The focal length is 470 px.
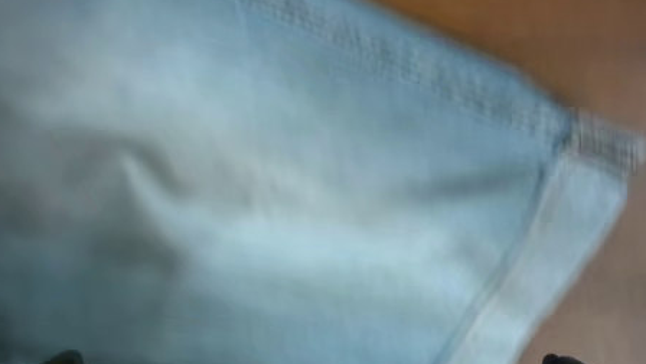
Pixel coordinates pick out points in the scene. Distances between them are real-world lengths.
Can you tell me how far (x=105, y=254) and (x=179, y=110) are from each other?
9.4cm

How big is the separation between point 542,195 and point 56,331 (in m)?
0.289

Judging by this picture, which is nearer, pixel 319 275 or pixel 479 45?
pixel 479 45

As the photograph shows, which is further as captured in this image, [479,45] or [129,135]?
[129,135]

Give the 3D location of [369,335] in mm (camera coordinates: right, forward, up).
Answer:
(27, 261, -87)

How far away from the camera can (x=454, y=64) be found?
23.4cm

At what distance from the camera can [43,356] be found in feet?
0.917

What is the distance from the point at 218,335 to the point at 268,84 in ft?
0.477

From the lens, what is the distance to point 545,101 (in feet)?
0.767

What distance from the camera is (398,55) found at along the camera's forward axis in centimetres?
23.6

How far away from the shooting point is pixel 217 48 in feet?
0.794

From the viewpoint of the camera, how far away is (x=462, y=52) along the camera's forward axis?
0.765ft

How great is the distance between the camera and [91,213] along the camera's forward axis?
262 millimetres

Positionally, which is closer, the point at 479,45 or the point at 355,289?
the point at 479,45

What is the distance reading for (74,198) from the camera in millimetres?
261

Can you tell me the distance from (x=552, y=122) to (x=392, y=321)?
13.4 centimetres

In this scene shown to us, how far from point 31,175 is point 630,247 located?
328 mm

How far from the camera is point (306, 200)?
25.1cm

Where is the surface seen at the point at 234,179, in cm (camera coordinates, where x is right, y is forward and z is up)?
(-4.8, 25.2, 0.1)

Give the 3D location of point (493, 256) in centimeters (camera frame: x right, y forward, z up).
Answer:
(9.2, 24.9, -4.0)

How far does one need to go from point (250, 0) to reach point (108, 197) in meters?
0.131
